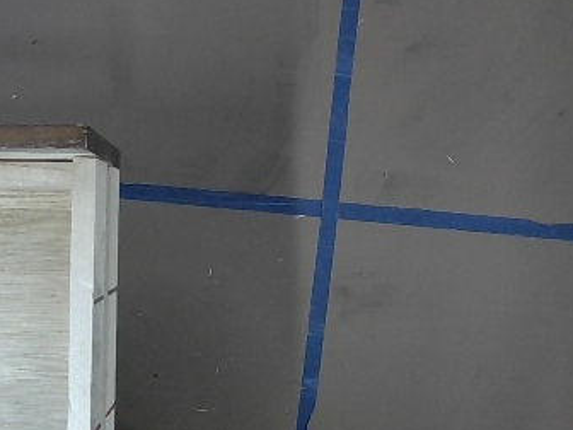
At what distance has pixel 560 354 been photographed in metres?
0.48

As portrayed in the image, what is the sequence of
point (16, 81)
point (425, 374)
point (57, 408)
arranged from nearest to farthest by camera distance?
point (57, 408)
point (16, 81)
point (425, 374)

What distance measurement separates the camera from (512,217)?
46.8cm

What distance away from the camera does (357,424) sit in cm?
47.5

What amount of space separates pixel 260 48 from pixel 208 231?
0.11 m

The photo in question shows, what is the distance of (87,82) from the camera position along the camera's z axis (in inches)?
17.59

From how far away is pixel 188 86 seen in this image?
450mm

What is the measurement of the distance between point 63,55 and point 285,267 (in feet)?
0.58

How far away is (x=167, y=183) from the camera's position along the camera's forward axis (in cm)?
45.5

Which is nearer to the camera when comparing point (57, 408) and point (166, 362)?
point (57, 408)

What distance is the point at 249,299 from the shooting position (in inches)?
18.29

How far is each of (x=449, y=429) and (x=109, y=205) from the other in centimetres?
26.0

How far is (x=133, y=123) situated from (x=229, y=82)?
60 millimetres

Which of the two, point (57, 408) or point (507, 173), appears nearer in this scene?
point (57, 408)

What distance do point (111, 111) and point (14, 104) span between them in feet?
0.18

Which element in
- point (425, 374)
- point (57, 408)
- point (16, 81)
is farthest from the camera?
point (425, 374)

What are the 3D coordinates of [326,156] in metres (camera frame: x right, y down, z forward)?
(0.023, -0.034, 0.458)

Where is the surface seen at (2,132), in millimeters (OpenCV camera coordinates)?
(-103, -30, 281)

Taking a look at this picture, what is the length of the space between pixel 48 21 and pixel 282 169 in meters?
0.16

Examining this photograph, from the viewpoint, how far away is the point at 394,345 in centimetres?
47.2

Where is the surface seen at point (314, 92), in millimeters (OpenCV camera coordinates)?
(16, -69, 454)

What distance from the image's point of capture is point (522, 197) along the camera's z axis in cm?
46.7

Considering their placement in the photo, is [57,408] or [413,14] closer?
[57,408]
